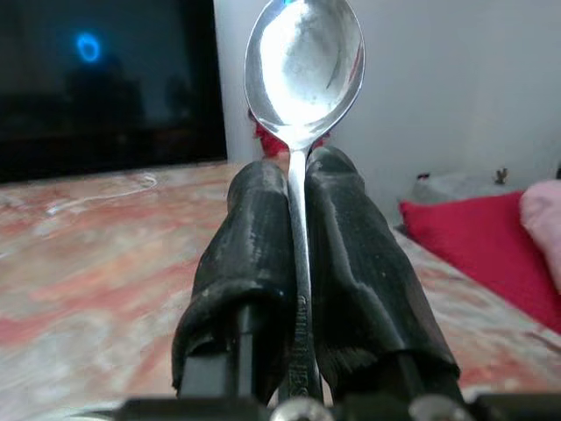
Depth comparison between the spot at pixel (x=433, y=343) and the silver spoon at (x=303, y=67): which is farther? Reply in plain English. Between the spot at pixel (x=433, y=343) and the silver spoon at (x=303, y=67), the one lying at greater depth is the silver spoon at (x=303, y=67).
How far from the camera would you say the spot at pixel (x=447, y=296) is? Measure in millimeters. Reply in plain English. The spot at pixel (x=447, y=296) has a depth from the camera of 378 millimeters.
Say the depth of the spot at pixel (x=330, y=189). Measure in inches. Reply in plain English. The camera is separated from the spot at pixel (x=330, y=189) by 2.9 inches.
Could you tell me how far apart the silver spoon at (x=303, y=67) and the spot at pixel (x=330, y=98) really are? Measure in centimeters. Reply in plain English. Straight-line distance, the silver spoon at (x=303, y=67) to the spot at pixel (x=330, y=98): 1.4 centimeters.
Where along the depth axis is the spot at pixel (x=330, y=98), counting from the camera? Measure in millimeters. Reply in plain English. Measured from the camera, the spot at pixel (x=330, y=98) is 111 millimeters away.
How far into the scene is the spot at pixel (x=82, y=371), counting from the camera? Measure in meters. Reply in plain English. The spot at pixel (x=82, y=371) lies at roughly 0.277 meters from the camera.
